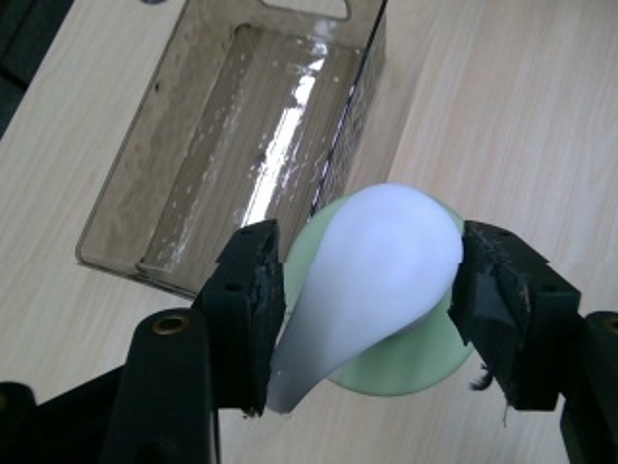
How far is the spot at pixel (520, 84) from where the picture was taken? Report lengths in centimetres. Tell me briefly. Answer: It's about 35.0cm away.
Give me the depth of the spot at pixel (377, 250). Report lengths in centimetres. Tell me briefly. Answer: I'd estimate 9.7cm.
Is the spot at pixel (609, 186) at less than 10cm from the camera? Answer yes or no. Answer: no
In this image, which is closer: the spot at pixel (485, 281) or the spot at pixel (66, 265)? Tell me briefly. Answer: That would be the spot at pixel (485, 281).
